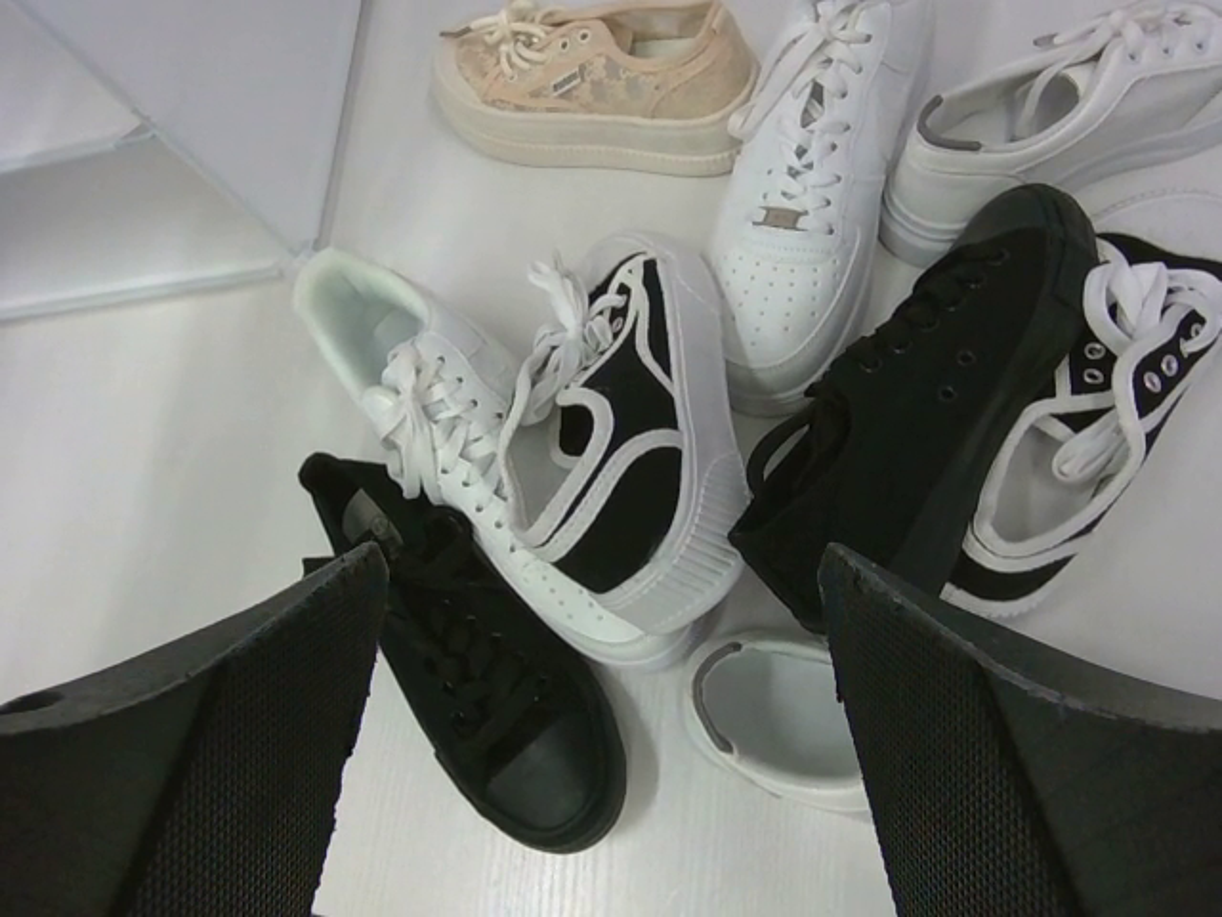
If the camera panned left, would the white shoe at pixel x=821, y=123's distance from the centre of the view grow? Yes
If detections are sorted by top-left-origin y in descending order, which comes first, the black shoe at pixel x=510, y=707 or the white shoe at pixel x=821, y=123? The black shoe
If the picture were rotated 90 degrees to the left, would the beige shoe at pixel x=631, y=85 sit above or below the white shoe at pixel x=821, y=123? Below
